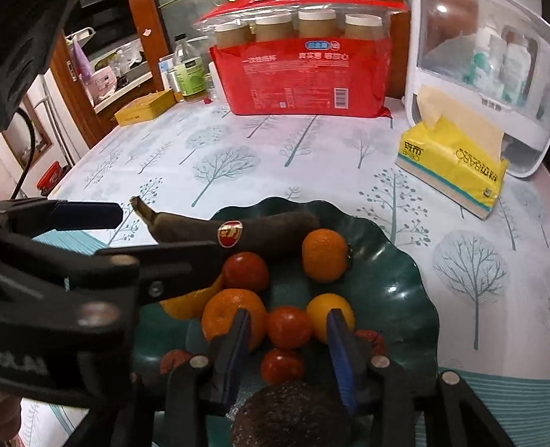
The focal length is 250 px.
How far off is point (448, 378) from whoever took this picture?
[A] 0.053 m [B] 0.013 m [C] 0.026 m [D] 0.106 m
A
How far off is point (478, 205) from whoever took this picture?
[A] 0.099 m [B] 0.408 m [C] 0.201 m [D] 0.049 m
C
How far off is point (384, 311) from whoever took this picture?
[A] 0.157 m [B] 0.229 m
A
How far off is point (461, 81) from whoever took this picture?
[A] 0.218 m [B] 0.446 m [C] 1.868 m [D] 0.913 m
A
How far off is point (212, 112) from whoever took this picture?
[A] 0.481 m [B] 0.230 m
A
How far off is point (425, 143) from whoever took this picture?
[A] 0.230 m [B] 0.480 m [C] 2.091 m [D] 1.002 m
A
